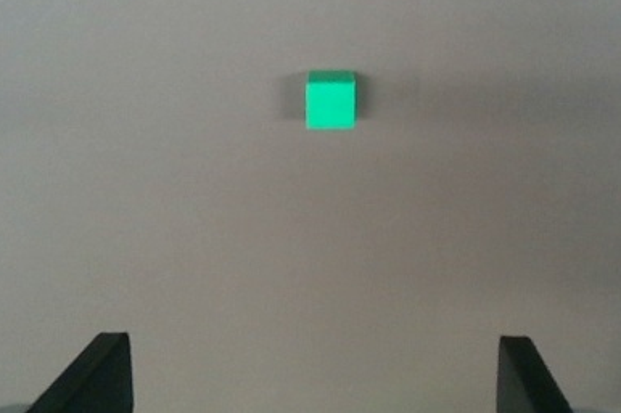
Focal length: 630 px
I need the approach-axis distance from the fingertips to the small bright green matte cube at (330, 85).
~28.9 centimetres

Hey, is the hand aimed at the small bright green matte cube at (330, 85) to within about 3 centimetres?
nope

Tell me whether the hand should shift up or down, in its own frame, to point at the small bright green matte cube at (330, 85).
up

